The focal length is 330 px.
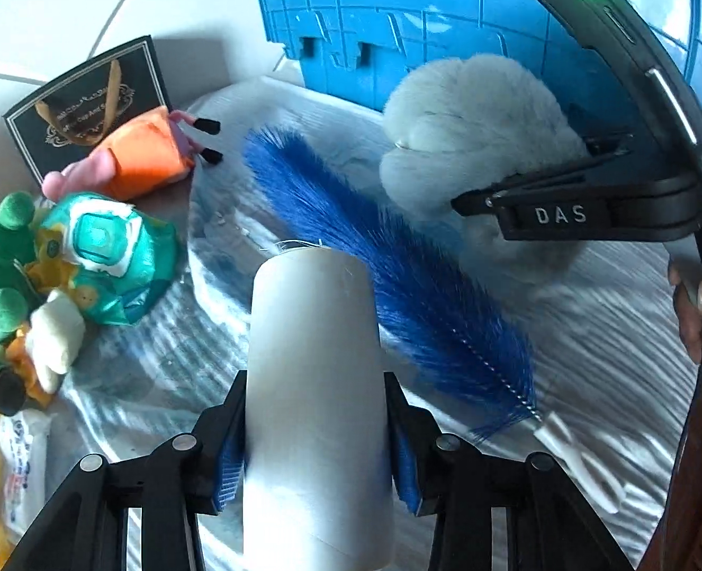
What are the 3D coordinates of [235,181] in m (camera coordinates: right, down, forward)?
(-0.117, -0.109, 0.313)

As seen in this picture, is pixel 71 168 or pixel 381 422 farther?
pixel 71 168

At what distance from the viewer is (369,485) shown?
7.4 cm

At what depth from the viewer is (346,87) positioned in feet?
1.372

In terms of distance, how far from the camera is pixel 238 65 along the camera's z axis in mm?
597

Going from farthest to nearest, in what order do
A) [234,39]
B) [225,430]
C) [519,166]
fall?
[234,39] > [519,166] > [225,430]

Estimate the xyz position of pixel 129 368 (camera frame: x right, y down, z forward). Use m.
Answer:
(-0.148, 0.056, 0.178)

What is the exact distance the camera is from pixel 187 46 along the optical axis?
486 mm

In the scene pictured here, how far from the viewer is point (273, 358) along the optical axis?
0.092 metres

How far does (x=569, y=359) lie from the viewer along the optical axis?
181mm

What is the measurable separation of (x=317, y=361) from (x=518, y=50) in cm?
28.1

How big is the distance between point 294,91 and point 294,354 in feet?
1.828

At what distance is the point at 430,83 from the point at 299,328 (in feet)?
0.491

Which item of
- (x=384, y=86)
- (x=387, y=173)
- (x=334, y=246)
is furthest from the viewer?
(x=384, y=86)

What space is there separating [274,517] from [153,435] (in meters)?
0.128

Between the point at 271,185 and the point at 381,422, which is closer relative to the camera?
the point at 381,422

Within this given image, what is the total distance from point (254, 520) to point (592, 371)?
0.721 feet

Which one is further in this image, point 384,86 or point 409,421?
point 384,86

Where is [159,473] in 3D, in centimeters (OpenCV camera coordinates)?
(-4.3, 4.3, 5.6)

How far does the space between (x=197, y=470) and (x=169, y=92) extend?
0.730 meters

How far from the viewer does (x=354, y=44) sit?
1.007ft

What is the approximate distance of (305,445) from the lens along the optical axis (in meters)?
0.077

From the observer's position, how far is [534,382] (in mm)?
173
